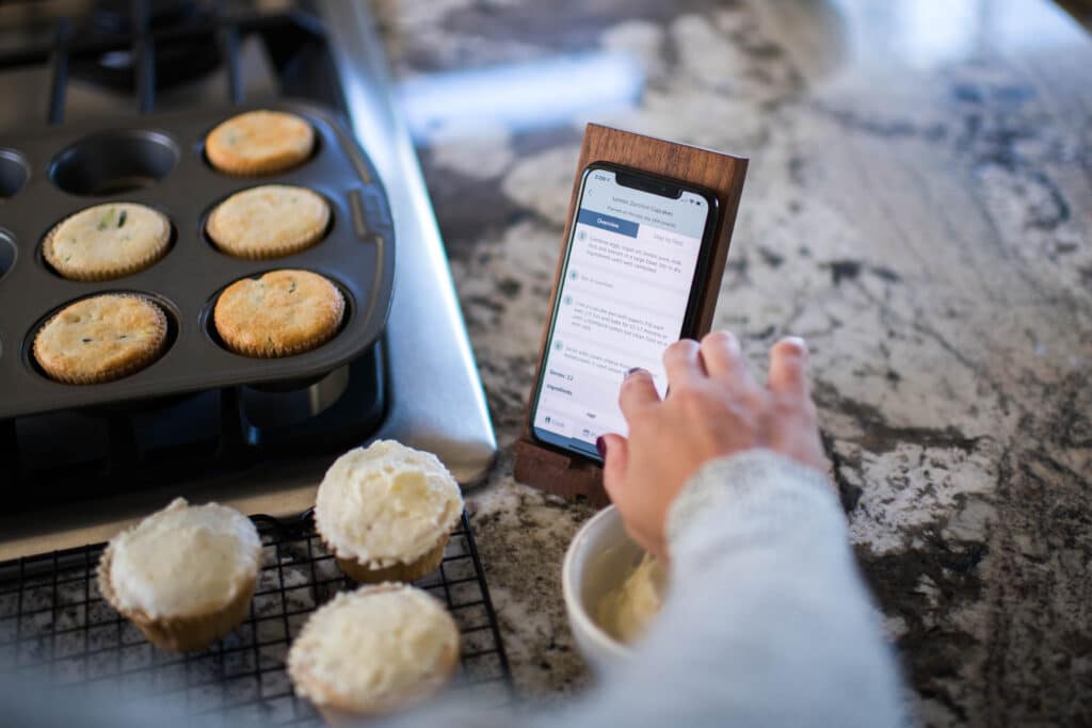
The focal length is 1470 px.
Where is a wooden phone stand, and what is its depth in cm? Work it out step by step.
Position in the image: (658, 163)
Endpoints: (550, 490), (685, 146)
Size in the image = sqrt((685 - 550)^2 + (490 - 146)^2) = 370 px
Real size: about 17.3 cm
Depth = focal length * real size / size in the image = 1470 * 17.3 / 370 = 68.7 cm
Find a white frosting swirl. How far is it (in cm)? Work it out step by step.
Position in the image: (183, 560)
Endpoints: (109, 580), (260, 539)
Size in the image = sqrt((260 - 109)^2 + (580 - 539)^2) = 156 px
Real size: about 6.8 cm
Depth = focal length * real size / size in the image = 1470 * 6.8 / 156 = 64.1 cm
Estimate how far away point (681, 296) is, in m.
0.686
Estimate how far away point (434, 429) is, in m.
0.771
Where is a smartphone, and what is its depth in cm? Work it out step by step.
Position in the image: (621, 298)
Endpoints: (563, 449), (664, 178)
Size in the image = sqrt((664 - 563)^2 + (449 - 178)^2) = 289 px
Real size: about 13.7 cm
Depth = focal length * real size / size in the image = 1470 * 13.7 / 289 = 69.7 cm
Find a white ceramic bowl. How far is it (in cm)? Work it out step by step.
Position in the image: (594, 580)
Endpoints: (592, 665), (603, 510)
Size in the image = sqrt((603 - 592)^2 + (665 - 510)^2) = 155 px
Real size: about 6.8 cm
Depth = focal length * real size / size in the image = 1470 * 6.8 / 155 = 64.5 cm
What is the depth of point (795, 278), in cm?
90.4
